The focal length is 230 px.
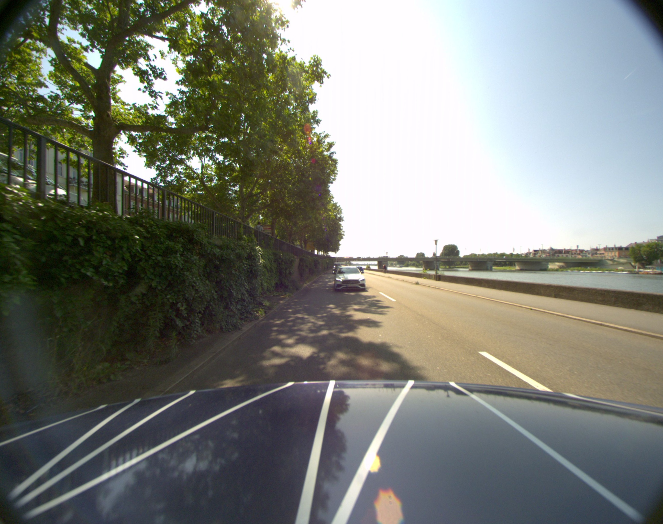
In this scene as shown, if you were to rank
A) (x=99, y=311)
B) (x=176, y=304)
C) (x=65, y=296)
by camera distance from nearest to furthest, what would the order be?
(x=65, y=296), (x=99, y=311), (x=176, y=304)

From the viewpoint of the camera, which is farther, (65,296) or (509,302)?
(509,302)

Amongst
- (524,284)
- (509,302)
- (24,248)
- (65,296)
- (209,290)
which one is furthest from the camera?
(524,284)

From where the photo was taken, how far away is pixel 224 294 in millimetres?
5535

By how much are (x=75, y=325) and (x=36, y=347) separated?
13.7 inches

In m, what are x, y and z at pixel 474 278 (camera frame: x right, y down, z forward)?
(10.40, 1.03, 17.08)

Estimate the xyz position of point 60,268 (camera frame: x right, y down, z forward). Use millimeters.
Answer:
(-2960, 45, 2529)

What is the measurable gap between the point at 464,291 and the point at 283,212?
41.5 ft

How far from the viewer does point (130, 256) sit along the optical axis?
3220mm

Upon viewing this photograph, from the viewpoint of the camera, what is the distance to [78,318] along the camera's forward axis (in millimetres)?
2772

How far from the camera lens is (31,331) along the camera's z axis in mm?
2572

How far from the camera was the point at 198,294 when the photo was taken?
185 inches

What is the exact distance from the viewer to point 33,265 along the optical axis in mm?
2323

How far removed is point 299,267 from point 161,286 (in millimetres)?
18284

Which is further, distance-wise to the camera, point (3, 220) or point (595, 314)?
point (595, 314)

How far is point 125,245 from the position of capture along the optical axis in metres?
3.09

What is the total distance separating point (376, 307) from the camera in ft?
29.1

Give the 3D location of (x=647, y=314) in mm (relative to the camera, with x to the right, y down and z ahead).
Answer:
(9913, 1582, 7344)

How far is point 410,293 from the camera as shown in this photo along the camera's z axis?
1322 cm

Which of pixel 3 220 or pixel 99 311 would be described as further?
pixel 99 311

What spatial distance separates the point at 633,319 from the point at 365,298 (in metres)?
8.52

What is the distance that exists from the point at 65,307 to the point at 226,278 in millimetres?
2905

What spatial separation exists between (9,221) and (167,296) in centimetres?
207
